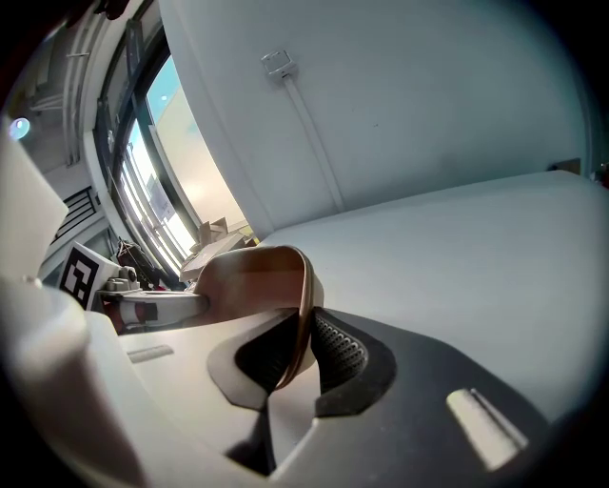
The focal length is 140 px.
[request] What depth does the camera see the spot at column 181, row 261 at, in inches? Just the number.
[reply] 65.5
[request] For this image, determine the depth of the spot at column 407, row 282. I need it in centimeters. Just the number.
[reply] 15.1
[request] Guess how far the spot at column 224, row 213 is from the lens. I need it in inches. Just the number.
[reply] 41.1
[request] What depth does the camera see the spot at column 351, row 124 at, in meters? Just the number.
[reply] 0.324
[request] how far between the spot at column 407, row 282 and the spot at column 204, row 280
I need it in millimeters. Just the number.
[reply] 261
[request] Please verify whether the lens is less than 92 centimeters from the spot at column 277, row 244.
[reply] Yes
